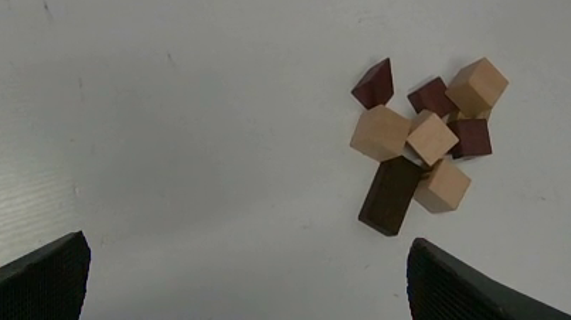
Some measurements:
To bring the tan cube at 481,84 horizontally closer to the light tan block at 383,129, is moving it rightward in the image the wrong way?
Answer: yes
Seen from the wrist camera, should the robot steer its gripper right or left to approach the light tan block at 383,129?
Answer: right
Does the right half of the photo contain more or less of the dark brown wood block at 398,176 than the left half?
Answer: more
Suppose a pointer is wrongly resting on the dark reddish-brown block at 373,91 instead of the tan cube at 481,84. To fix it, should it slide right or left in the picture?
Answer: right
